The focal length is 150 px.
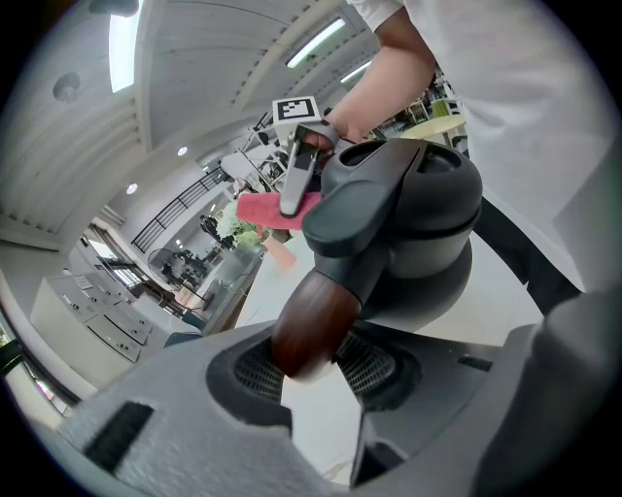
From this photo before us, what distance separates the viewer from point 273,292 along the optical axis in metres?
0.47

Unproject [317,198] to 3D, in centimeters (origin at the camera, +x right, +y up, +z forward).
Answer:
(0.8, 6.3, 18.3)

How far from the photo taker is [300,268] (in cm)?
47.6

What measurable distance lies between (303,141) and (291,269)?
1.328 ft

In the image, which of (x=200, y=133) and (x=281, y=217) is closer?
(x=281, y=217)

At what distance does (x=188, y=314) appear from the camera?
6.709 feet

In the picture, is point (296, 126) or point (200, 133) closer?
point (296, 126)

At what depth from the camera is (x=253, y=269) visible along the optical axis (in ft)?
7.86

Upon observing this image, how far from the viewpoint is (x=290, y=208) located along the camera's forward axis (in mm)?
179

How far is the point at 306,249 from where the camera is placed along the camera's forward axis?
0.54 meters

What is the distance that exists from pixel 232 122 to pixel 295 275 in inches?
148.95

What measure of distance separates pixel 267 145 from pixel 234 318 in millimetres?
2776

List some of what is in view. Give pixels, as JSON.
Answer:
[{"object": "kettle", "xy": [408, 223]}]

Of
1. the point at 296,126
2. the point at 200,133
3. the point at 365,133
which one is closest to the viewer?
the point at 296,126

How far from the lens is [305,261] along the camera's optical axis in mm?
487

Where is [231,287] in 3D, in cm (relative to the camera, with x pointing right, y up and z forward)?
(-142.4, -73.3, 241.0)

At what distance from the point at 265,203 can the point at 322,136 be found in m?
0.12

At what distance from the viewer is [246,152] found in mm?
2461
